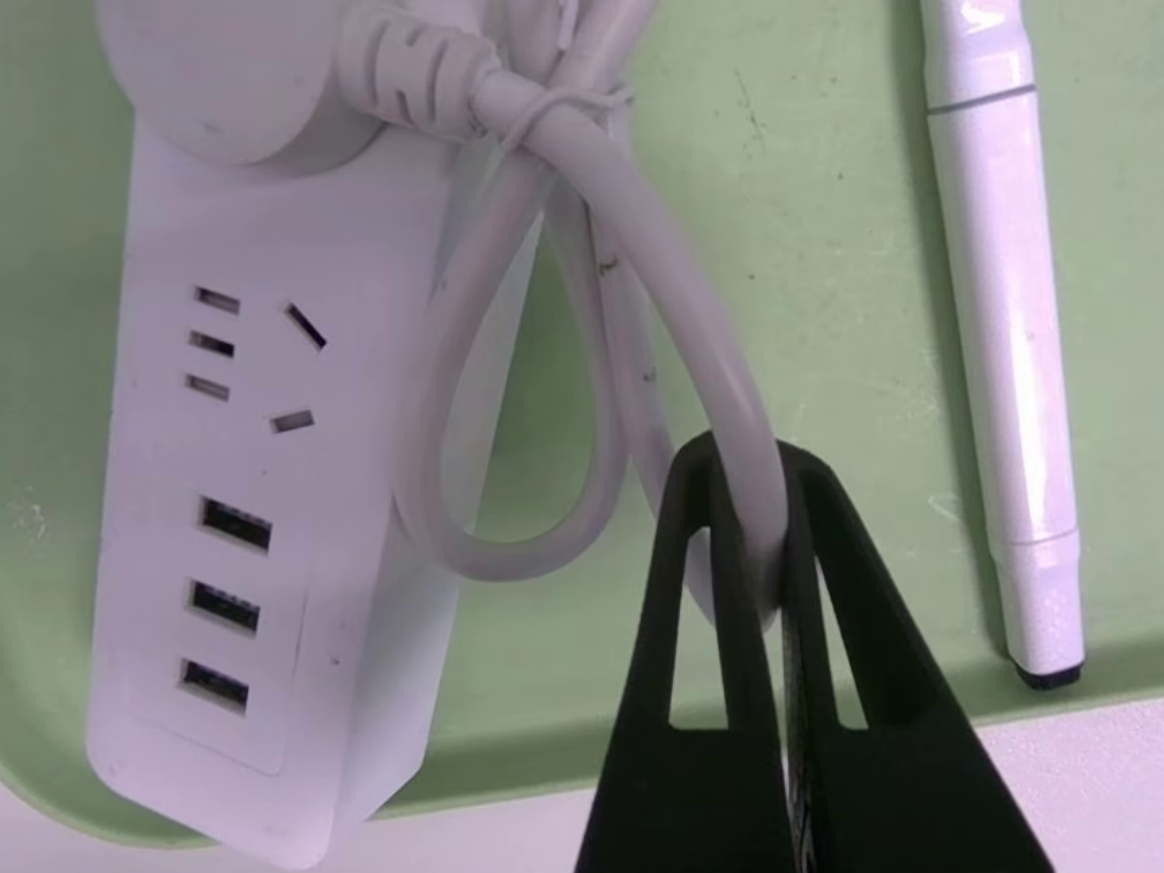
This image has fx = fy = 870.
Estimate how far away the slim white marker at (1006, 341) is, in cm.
14.8
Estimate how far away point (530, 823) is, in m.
0.20
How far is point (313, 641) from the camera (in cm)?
16.7
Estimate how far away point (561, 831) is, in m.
0.20
